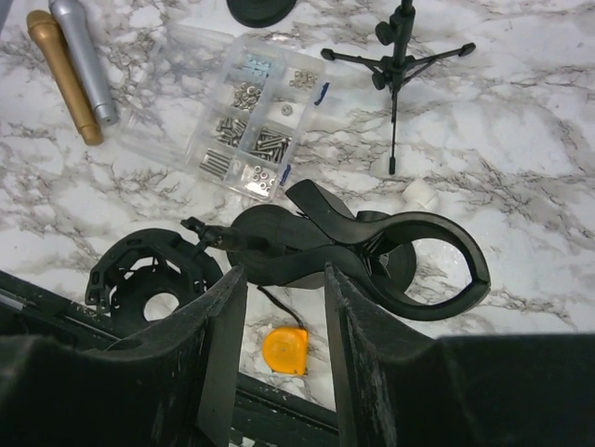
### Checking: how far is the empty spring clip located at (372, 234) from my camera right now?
16 cm

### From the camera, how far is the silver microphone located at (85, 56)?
55 cm

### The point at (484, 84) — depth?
47 cm

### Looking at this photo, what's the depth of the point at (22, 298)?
56 cm

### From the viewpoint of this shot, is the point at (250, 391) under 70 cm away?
Yep

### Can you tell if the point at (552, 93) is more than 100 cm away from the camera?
Nope

